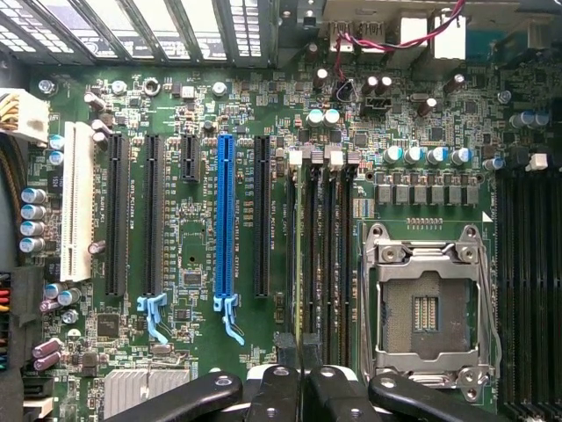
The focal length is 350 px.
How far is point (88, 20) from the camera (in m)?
0.161
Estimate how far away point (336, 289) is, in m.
0.203
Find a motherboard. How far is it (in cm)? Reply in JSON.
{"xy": [233, 221], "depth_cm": 19.8}
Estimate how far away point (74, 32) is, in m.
0.173
